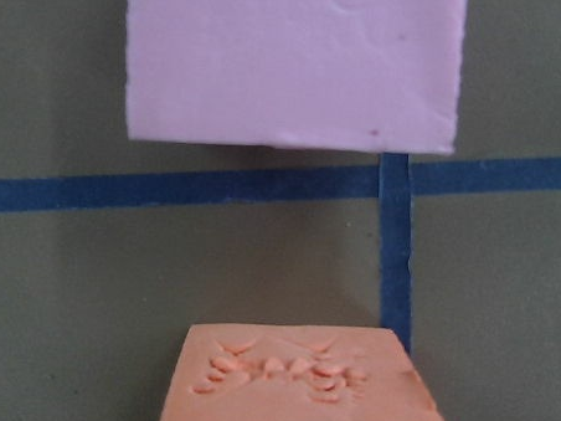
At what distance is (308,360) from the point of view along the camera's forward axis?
0.151m

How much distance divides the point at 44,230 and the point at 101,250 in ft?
0.057

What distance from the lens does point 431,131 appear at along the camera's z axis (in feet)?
0.360

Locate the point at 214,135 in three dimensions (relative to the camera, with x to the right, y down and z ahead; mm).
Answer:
(-13, -14, 108)

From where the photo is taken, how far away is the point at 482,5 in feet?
0.535

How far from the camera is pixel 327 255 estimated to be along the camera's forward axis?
6.87 inches

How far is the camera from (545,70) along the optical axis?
16.8cm

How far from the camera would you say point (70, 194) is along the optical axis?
0.547 feet

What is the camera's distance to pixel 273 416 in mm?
124

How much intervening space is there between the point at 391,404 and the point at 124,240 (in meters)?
0.088

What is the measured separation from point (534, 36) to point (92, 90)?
0.128 m

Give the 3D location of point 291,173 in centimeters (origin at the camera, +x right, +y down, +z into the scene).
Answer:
(0.3, -1.1, 16.9)

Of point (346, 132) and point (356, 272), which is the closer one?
point (346, 132)

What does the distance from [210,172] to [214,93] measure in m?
0.063

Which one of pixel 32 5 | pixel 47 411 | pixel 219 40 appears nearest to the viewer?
pixel 219 40

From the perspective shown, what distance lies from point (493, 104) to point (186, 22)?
103 mm

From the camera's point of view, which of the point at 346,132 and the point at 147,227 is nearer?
the point at 346,132

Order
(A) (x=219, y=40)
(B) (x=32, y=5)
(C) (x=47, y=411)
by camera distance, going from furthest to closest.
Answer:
(C) (x=47, y=411)
(B) (x=32, y=5)
(A) (x=219, y=40)

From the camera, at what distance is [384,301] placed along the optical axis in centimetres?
17.8

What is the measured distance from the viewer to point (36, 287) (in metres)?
0.171

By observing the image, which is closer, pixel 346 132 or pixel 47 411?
pixel 346 132

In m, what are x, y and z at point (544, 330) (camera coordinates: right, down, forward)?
(0.082, 0.037, 0.183)

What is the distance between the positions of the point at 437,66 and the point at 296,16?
2.8cm
